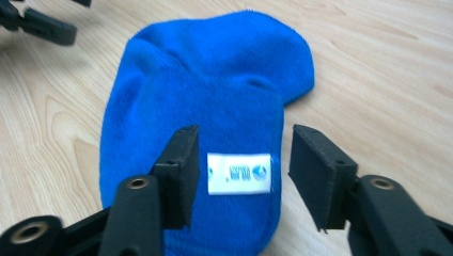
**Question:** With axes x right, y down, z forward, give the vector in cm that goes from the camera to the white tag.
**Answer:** (0.7, 2.5, 12.5)

